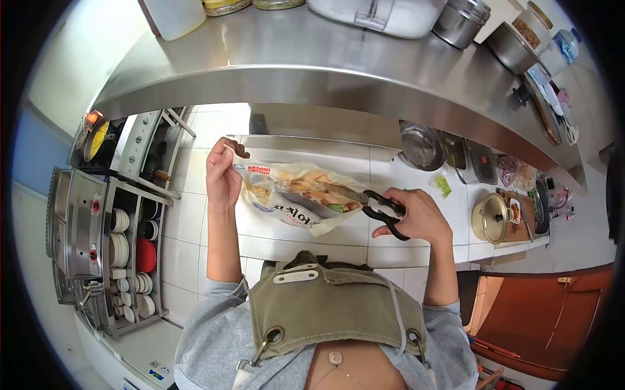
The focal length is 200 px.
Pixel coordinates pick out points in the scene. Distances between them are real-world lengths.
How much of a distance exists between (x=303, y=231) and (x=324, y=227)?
0.076 m

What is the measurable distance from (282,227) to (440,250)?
0.369 m

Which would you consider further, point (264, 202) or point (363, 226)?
point (363, 226)

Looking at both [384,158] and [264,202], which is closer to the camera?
[264,202]

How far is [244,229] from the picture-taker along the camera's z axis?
49.8 cm

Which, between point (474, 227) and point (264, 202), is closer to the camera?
point (264, 202)

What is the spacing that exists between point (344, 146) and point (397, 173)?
179mm

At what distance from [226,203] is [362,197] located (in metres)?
0.231

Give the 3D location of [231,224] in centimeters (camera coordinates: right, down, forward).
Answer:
(-15.8, 5.7, 34.2)

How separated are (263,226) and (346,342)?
37.8cm

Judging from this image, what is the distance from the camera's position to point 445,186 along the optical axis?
56.4 centimetres

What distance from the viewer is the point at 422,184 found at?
0.563 metres

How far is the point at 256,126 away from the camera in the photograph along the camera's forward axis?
649 millimetres

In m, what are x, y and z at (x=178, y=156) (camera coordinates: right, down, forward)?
(-1.242, -0.334, 1.454)

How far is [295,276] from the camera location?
264 millimetres

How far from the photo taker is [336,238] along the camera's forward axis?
1.650 feet

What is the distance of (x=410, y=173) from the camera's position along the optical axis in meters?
0.562

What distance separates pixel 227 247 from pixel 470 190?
775mm

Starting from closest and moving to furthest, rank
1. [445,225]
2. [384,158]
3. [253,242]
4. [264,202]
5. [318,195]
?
[445,225] → [318,195] → [264,202] → [253,242] → [384,158]

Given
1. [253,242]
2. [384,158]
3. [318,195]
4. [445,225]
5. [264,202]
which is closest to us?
[445,225]

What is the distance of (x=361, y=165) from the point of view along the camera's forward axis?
559 millimetres

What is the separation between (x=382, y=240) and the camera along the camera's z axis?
0.525 metres

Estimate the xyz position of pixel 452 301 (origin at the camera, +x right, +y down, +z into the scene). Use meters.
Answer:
(0.270, 0.215, 0.286)
